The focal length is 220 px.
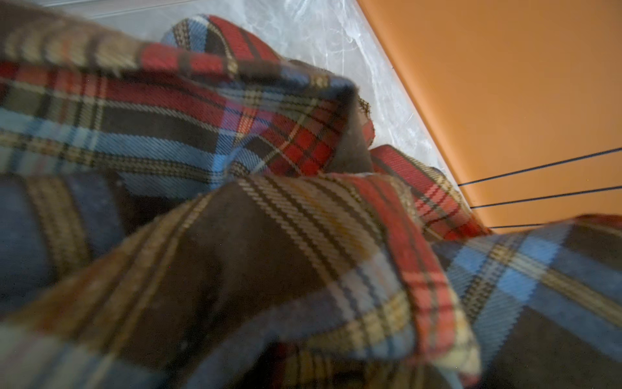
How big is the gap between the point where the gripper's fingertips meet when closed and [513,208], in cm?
34.0

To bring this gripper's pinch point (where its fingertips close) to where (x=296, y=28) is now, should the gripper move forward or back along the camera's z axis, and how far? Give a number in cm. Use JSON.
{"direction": "forward", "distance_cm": 10.5}

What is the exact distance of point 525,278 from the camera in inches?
2.41

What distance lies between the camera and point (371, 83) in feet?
0.771

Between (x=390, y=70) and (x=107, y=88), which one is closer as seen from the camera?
(x=107, y=88)

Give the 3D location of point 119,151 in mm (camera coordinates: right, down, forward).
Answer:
(-60, -12, 70)

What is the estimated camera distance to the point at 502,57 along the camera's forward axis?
22.3 cm

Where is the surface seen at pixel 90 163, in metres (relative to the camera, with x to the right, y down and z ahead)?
(-0.067, -0.008, 0.068)

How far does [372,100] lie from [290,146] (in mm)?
167

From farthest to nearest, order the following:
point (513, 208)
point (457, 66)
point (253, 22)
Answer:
1. point (513, 208)
2. point (457, 66)
3. point (253, 22)

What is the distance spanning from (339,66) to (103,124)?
0.667 ft

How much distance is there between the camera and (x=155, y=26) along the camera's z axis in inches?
5.53

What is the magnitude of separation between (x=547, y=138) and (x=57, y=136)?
0.373 m

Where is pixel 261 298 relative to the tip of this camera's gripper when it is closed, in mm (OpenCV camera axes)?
(-9, -28, -45)

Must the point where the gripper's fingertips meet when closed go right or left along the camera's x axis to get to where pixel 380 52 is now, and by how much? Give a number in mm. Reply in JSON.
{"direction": "right", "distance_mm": 90}

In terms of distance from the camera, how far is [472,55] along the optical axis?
23.7 centimetres

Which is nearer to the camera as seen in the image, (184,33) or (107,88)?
(107,88)

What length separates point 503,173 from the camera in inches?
10.82

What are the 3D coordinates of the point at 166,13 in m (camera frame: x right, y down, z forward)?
(-0.092, -0.111, 0.145)

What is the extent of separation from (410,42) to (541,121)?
0.530ft

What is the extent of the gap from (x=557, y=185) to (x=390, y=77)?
0.220 metres

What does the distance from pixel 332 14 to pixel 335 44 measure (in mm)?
35

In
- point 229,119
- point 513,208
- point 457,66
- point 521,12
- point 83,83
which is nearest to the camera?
point 83,83

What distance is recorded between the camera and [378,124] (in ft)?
0.750

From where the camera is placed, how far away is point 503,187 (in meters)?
0.283

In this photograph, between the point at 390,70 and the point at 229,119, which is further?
the point at 390,70

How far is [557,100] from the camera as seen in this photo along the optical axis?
213 millimetres
